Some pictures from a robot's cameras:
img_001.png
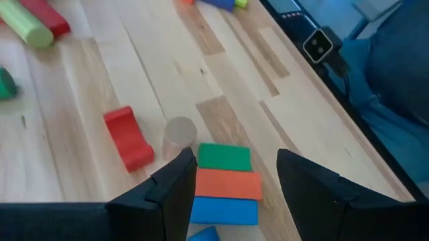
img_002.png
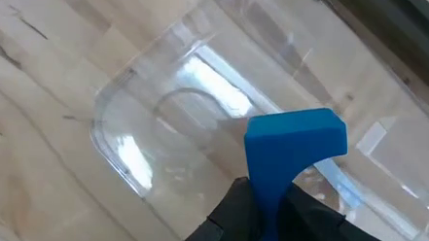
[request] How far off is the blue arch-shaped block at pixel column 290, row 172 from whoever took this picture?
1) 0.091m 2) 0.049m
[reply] 1
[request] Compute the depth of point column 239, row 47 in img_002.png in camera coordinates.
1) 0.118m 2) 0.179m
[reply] 2
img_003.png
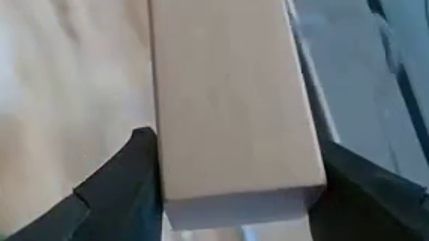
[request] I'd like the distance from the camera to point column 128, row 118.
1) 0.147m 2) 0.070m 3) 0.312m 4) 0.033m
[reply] 3
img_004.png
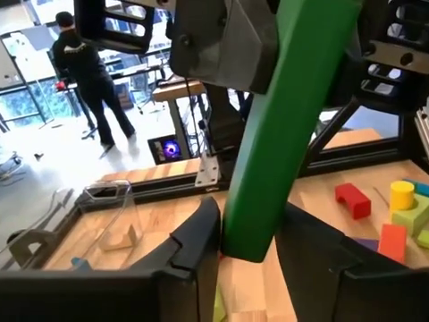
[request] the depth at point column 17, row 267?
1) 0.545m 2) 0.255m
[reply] 1
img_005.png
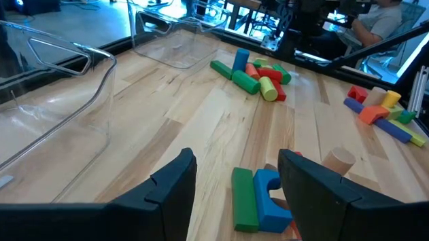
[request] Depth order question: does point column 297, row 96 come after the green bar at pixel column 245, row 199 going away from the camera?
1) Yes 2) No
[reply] 1
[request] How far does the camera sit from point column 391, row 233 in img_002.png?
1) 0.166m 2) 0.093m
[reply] 1
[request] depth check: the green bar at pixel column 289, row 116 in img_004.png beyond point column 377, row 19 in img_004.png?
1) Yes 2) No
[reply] 2
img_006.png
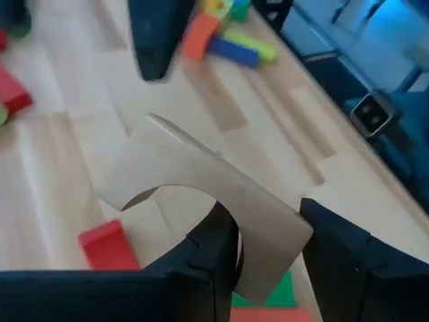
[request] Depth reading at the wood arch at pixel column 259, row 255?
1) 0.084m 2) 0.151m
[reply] 1
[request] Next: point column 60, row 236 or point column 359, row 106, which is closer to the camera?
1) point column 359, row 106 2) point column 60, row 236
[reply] 2
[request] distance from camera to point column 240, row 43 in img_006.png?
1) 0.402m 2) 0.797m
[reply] 1
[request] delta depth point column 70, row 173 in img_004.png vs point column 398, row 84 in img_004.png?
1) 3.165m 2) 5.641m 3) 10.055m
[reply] 1
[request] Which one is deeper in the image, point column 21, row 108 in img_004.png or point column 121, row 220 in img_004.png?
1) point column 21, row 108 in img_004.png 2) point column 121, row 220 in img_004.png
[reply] 1
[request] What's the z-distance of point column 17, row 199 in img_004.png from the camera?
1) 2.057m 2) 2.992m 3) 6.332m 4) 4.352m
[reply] 2
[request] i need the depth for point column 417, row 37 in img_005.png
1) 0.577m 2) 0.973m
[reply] 1
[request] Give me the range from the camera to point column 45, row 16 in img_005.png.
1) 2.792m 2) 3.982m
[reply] 1
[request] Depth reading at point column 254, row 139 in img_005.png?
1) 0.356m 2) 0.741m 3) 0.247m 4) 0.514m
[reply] 1
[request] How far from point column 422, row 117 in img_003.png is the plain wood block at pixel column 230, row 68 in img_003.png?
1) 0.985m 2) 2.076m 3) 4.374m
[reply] 2
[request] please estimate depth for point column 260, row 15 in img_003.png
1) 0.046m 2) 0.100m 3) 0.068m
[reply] 2
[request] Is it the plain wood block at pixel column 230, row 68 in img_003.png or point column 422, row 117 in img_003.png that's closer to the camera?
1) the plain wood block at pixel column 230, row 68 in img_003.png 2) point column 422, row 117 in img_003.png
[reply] 1
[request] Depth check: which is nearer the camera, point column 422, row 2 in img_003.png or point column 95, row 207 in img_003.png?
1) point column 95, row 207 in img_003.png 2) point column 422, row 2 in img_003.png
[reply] 1
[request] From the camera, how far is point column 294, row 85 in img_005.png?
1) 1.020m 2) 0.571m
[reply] 2
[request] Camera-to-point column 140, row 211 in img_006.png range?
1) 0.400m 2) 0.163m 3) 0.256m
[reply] 3
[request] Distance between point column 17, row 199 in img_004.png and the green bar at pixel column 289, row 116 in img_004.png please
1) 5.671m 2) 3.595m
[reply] 2
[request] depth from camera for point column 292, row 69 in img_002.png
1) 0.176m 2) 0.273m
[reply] 1
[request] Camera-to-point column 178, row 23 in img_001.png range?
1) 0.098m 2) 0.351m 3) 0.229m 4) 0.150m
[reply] 2
